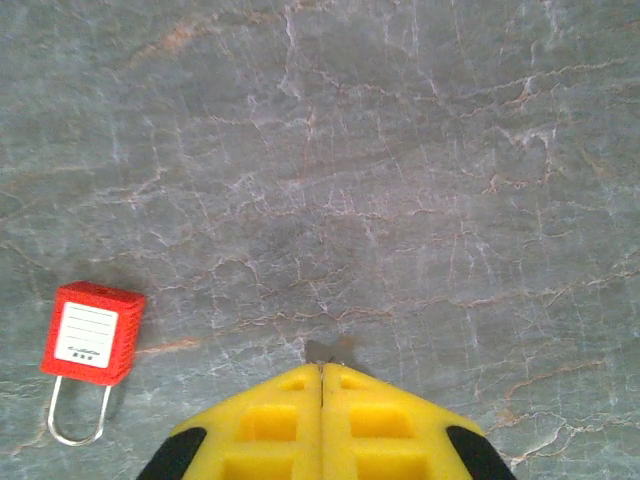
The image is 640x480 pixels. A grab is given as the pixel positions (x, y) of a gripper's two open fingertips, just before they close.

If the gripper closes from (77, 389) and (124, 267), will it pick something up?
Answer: Yes

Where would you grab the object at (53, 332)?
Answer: [[46, 316], [156, 340]]

